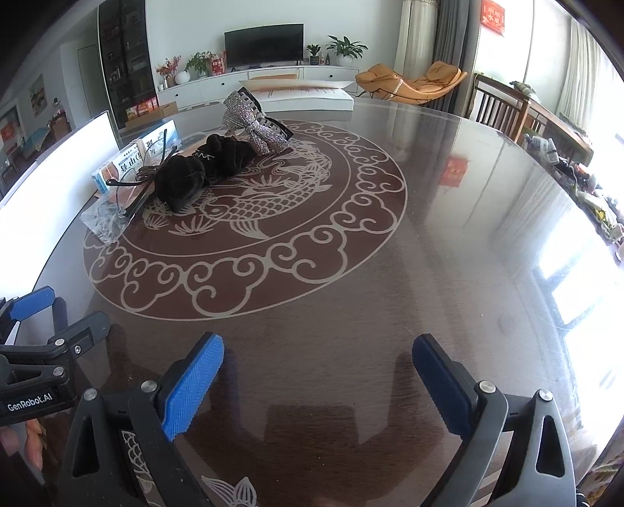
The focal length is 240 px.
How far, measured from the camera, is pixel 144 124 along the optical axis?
427 millimetres

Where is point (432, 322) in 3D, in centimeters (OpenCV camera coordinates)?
(7.3, 3.4, 13.4)

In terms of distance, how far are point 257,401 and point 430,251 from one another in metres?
0.156

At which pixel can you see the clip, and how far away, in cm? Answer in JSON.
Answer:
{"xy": [254, 121], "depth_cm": 21.4}

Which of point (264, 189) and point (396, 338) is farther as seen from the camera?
point (264, 189)

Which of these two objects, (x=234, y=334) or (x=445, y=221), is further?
(x=445, y=221)

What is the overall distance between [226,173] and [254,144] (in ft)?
0.160

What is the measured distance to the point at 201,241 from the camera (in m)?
0.172

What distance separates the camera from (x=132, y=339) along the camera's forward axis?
0.120m

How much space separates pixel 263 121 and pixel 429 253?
0.711 ft

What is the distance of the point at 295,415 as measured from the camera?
10.3 centimetres

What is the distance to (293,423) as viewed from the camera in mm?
101

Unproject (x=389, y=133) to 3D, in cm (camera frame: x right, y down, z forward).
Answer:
(11.2, -20.5, 31.1)

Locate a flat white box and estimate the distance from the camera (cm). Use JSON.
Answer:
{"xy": [304, 95], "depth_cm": 36.2}

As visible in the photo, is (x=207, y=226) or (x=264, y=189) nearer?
(x=207, y=226)

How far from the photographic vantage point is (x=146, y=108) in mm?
1821

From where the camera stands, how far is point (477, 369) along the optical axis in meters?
0.114

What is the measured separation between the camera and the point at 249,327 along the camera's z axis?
0.132 m

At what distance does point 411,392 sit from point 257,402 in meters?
0.081
